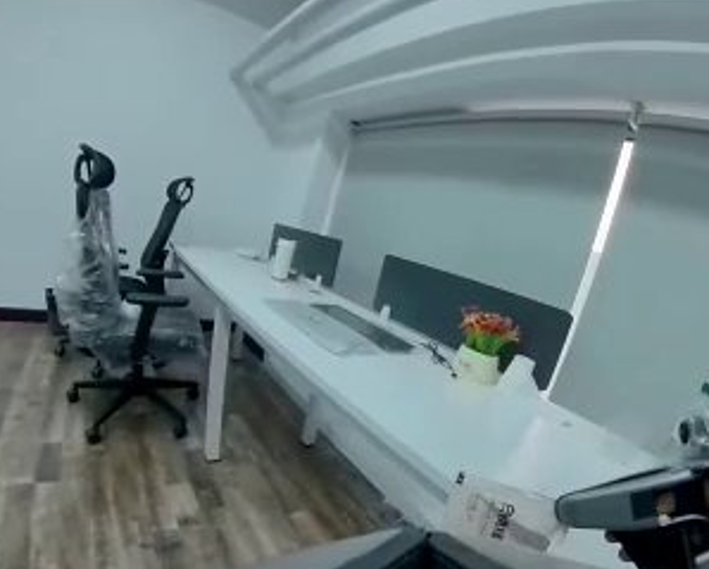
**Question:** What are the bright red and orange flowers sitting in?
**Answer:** A pale, whitish pot

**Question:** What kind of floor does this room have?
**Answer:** The floor has a brown wood-plank look.

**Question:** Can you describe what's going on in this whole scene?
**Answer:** A long white desk with dark divider panels runs along a wall with pale roller blinds, and a few items sit on it, including a pot of colourful flowers. Black office chairs with headrests stand at the left, at least one partly wrapped in clear plastic. Parts of dark equipment show at the bottom and right edges.

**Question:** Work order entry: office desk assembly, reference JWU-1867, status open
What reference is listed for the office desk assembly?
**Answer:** JWU-1867

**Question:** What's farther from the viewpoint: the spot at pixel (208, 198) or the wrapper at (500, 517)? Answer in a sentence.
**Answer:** Measured from the camera, the farther of the spot at pixel (208, 198) and the wrapper at (500, 517) is the spot at pixel (208, 198).

